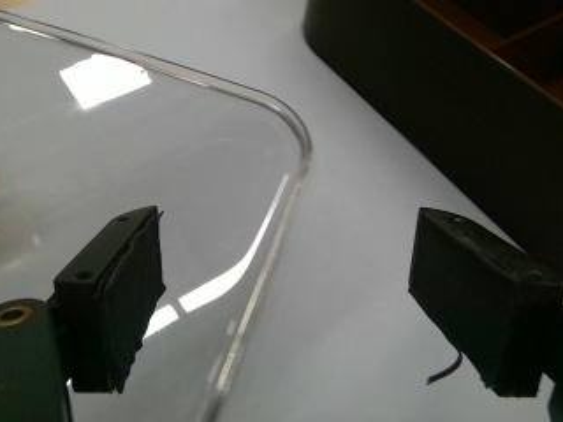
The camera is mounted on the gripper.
viewer distance to the lid at column 83, row 159: 0.184 meters
camera-to-point column 166, row 278 distance: 0.159 meters
depth of point column 145, row 150: 0.192 meters
depth at point column 363, row 50: 0.215 meters
measured depth of point column 289, row 352: 0.151 meters
